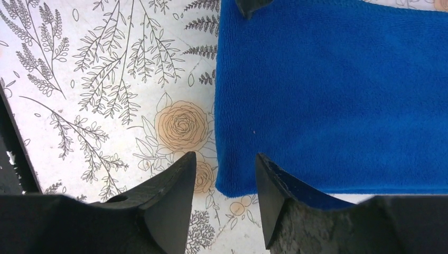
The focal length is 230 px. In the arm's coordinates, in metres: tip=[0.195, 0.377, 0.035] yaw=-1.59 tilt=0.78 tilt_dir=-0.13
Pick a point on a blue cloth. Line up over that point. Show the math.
Blue cloth: at (332, 98)
Spot straight below the gripper: (221, 149)
Error right in the picture ≈ 0.084 m
Error up in the picture ≈ 0.039 m
Picture right, in the arm's axes = (cos(yaw), sin(yaw)) = (cos(-1.59), sin(-1.59)) = (-0.019, -1.000)
Picture up, in the arm's axes = (-sin(yaw), cos(yaw)) = (1.000, -0.019)
Move = error right * picture right + error up * picture up = 0.084 * (-0.019, -1.000) + 0.039 * (1.000, -0.019) = (0.037, -0.085) m
Goal = tip + move = (0.195, 0.377) + (0.037, -0.085) = (0.232, 0.292) m
Length of the move = sqrt(0.037^2 + (-0.085)^2) = 0.093 m
Lined up to begin with (within 0.02 m)? 0.093 >= 0.02, so no
